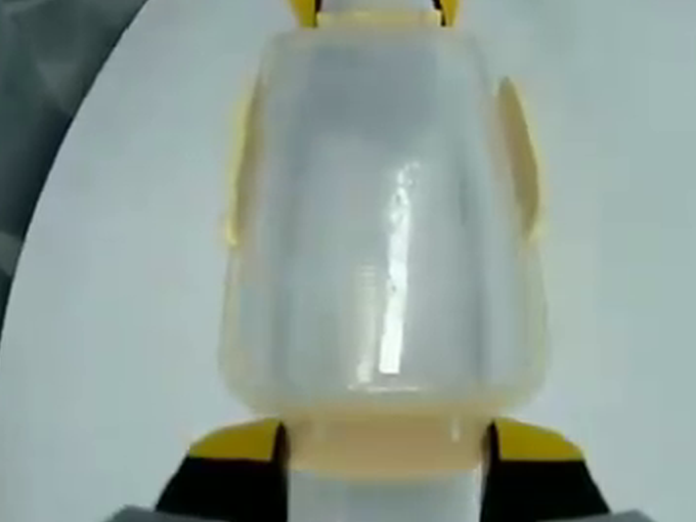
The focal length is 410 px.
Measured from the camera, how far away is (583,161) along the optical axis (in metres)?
0.243

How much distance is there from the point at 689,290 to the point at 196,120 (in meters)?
0.363

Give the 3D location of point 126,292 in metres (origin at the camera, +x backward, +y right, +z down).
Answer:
(-0.222, -0.134, 0.021)

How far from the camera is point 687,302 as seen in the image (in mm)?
204

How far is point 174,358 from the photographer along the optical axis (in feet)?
0.683

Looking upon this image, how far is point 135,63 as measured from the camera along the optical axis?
293mm

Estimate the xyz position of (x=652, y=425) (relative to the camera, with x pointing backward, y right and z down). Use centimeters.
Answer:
(-18.0, 17.5, 10.3)

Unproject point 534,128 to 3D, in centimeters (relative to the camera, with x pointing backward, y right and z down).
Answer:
(-25.3, 12.9, -9.1)

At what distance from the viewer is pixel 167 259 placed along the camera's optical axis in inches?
9.00

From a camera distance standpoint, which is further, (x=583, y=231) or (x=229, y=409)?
(x=583, y=231)

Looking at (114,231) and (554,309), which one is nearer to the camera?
(554,309)

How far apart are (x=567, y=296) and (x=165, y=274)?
0.234m

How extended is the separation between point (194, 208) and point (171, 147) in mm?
55

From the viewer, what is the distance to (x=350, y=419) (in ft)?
0.375

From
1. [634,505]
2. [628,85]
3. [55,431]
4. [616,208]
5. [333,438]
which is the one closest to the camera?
[333,438]

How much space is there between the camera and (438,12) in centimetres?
17.2

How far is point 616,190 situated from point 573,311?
0.098 meters

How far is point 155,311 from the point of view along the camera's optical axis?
0.217 m

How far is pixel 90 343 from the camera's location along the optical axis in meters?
0.211

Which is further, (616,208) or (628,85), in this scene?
(628,85)

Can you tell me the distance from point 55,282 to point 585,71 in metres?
0.435

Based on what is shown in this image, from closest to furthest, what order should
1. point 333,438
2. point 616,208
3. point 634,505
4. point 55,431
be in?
1. point 333,438
2. point 634,505
3. point 55,431
4. point 616,208

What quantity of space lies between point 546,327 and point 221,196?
20.4cm
